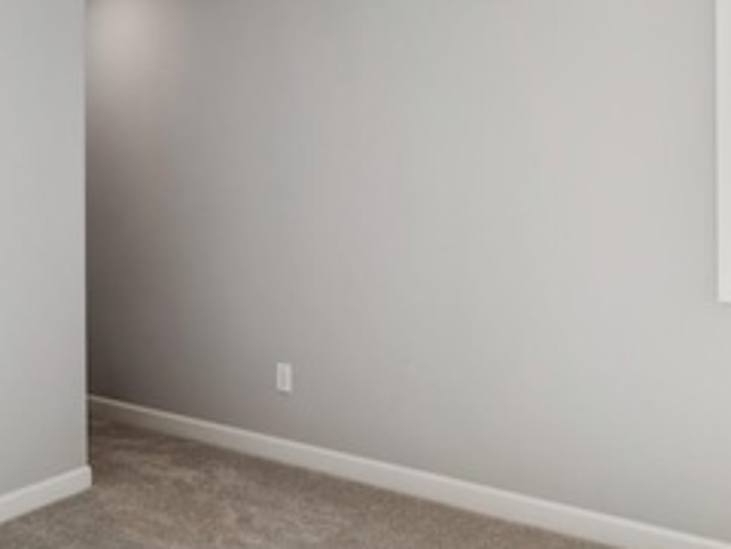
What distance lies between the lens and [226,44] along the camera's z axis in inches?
164

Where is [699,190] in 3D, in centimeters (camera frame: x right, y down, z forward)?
(104, -28, 313)

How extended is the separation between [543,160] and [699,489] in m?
1.15

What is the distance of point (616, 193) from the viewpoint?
329 cm

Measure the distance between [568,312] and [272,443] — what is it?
1507 mm

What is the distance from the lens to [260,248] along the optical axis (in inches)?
166

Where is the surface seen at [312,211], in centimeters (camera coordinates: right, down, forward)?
(-24, -28, 402)

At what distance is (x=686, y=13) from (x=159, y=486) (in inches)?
104

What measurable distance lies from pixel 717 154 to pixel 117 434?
296cm

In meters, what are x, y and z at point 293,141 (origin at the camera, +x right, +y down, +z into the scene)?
(-0.32, -0.58, 4.03)

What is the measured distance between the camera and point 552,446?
3.54 m

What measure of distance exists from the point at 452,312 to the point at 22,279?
5.44 ft

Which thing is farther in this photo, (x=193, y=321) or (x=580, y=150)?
(x=193, y=321)

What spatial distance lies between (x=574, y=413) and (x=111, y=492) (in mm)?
1803

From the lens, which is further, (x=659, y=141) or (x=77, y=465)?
(x=77, y=465)

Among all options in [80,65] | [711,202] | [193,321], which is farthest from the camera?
[193,321]

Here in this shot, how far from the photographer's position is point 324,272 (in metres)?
4.03

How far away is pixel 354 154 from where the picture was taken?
3.86 meters

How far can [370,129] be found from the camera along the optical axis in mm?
3804

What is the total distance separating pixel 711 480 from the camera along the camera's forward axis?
10.7ft

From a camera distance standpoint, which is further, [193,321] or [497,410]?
[193,321]

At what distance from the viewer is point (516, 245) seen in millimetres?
3523

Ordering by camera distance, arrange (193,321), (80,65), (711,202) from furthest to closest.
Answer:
(193,321)
(80,65)
(711,202)
